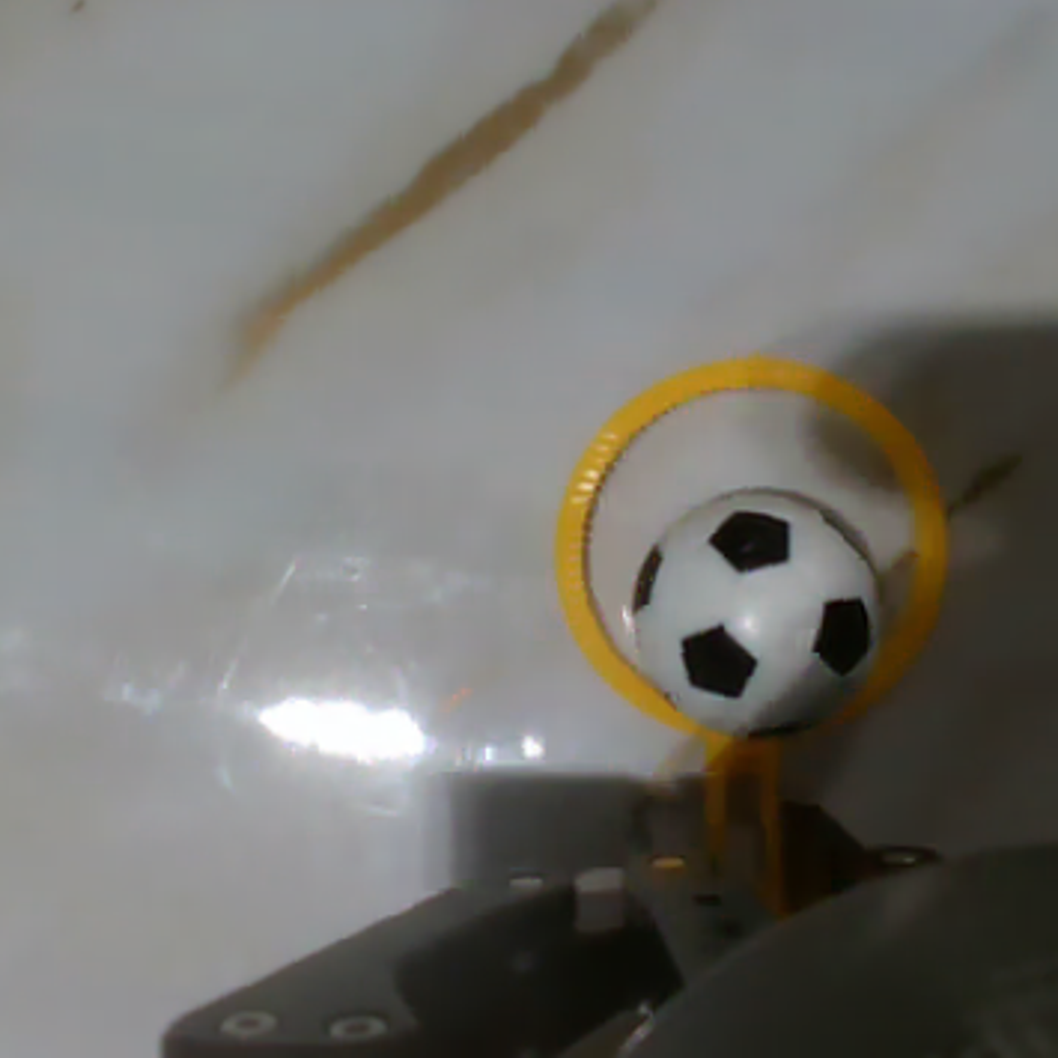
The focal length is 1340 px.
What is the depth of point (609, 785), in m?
0.23
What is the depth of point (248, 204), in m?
0.24
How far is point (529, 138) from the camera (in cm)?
23.7
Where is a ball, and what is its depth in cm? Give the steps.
Location: (755, 594)
Opposite edges: (677, 707), (838, 520)
Apparent span = sqrt((838 - 677)^2 + (707 - 520)^2) = 247 px
Physical span: about 4.2 cm
Distance from the camera = focal length * physical span / apparent span = 1340 * 4.2 / 247 = 22.8 cm
